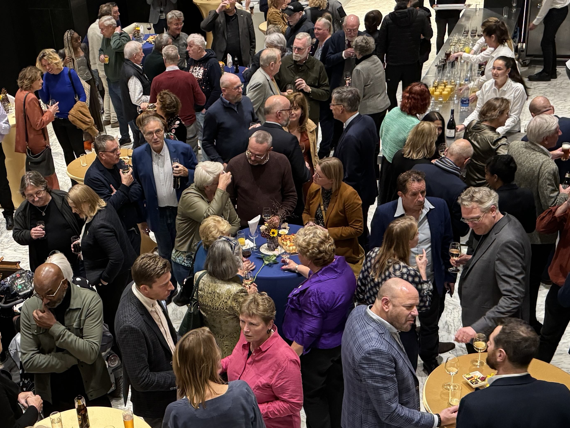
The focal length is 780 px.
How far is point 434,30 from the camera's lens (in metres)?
15.2

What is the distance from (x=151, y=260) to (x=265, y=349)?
750mm

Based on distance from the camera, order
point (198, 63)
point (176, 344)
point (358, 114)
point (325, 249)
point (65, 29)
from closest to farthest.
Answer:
point (176, 344), point (325, 249), point (358, 114), point (198, 63), point (65, 29)

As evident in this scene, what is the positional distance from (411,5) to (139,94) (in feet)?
11.9

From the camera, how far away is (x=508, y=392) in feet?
10.9

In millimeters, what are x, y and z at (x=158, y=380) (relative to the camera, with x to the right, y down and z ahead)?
(-674, 886, 4058)

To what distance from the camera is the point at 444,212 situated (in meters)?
5.21

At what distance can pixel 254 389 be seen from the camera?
12.5ft

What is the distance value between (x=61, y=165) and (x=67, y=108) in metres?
1.66

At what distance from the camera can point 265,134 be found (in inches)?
226

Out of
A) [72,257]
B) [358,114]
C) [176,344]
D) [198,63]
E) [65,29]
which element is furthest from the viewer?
[65,29]

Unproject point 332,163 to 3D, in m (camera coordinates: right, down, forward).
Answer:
(0.32, -0.35, 5.46)

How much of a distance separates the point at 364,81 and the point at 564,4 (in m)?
4.80

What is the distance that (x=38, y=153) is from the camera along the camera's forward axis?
25.9 feet

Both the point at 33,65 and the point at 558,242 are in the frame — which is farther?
the point at 33,65

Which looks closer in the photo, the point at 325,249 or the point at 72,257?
the point at 325,249

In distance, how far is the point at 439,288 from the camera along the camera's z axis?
533cm

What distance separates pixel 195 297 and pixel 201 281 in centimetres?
10

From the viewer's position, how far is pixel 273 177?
5.91m

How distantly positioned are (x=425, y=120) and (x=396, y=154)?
35cm

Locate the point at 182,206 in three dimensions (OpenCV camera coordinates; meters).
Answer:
(-0.74, -0.06, 5.52)

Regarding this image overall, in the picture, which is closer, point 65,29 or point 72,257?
point 72,257

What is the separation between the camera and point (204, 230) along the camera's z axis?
196 inches
